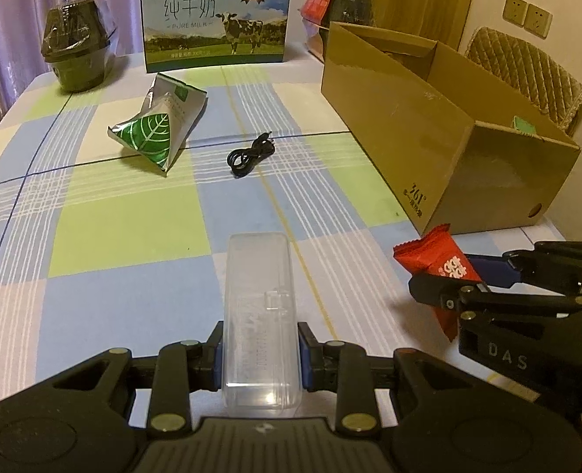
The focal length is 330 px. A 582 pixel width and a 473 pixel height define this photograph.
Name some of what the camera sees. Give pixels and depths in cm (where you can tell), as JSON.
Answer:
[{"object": "clear plastic case", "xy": [258, 304]}, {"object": "green leaf-print foil pouch", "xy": [159, 127], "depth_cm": 33.0}, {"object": "milk carton box", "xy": [216, 19], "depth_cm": 49.0}, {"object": "open cardboard box", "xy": [446, 146], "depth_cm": 24.8}, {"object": "dark wrapped pot", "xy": [78, 54], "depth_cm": 39.6}, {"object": "red candy packet", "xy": [432, 262], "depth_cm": 18.8}]

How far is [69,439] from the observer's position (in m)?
0.04

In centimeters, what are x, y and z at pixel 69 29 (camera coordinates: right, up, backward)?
(-34.8, 34.5, -36.0)

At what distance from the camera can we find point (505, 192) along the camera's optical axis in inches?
11.02

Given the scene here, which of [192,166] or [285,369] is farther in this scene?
[192,166]

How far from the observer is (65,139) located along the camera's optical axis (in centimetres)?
35.9

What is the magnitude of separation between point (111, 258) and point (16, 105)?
1.643ft

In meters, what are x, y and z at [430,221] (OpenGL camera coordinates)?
(0.131, 0.015, -0.288)

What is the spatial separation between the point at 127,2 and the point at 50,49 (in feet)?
3.37

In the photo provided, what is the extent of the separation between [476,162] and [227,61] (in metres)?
0.51

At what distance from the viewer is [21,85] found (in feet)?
3.35

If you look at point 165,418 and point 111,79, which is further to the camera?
point 111,79

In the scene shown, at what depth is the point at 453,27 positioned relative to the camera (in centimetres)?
82.2

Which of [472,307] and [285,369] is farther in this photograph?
[472,307]

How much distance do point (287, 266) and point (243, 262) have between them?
0.062ft

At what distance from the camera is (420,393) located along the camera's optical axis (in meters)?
0.07

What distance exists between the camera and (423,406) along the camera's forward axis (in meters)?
0.06

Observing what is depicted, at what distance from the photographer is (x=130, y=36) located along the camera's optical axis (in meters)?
1.15
